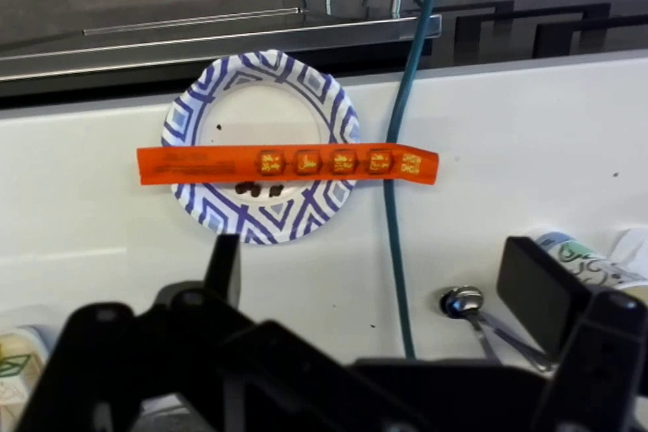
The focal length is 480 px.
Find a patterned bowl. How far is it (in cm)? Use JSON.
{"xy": [261, 218], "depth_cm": 40.1}
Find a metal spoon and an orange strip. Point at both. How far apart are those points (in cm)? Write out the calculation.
Metal spoon: at (464, 301), depth ≈ 44.7 cm
Orange strip: at (288, 163), depth ≈ 36.3 cm
Offset in the image plane ≈ 20.4 cm
Depth offset = 44.7 - 36.3 = 8.4 cm
Straight-line distance = √(offset in the image plane² + depth offset²) = √(20.4² + 8.4²) = 22.1 cm
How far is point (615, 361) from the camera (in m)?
0.087
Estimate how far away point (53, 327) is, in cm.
46.5
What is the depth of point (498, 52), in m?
0.407
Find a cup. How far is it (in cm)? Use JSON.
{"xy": [584, 260], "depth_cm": 38.0}
